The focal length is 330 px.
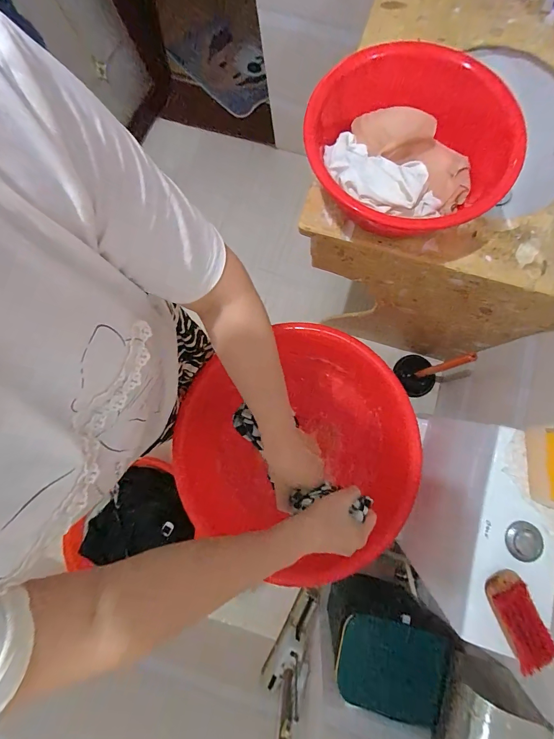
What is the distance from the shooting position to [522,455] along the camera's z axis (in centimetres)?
53.6

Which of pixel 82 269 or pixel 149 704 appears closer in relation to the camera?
pixel 82 269

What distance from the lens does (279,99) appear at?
1236 mm

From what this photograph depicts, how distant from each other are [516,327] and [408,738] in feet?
2.795

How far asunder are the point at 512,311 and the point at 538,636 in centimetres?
54.3

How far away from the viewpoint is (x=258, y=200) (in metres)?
1.450

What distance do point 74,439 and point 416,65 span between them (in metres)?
0.667

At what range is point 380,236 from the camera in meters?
0.537

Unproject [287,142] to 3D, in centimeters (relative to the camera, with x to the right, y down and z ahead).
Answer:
(6.1, -104.4, 140.0)

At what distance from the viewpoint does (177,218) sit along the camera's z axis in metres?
0.259

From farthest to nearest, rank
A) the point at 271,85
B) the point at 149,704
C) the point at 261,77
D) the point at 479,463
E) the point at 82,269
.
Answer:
1. the point at 261,77
2. the point at 271,85
3. the point at 149,704
4. the point at 479,463
5. the point at 82,269

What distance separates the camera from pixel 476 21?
0.547 meters

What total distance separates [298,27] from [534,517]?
1402 mm

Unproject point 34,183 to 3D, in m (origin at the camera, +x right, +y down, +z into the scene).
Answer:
(-0.122, -0.097, 0.174)

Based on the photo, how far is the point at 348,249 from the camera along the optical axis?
60.1cm

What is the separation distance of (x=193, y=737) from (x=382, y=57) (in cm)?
149.0

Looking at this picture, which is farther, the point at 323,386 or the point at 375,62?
the point at 323,386

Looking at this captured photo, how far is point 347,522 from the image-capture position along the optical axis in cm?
42.0

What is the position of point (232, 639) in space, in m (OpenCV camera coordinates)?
(-0.129, 0.875, 1.240)

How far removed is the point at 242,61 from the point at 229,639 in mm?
2435

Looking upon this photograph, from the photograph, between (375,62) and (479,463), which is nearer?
(375,62)

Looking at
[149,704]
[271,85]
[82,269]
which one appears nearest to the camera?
[82,269]

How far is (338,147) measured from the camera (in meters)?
0.479
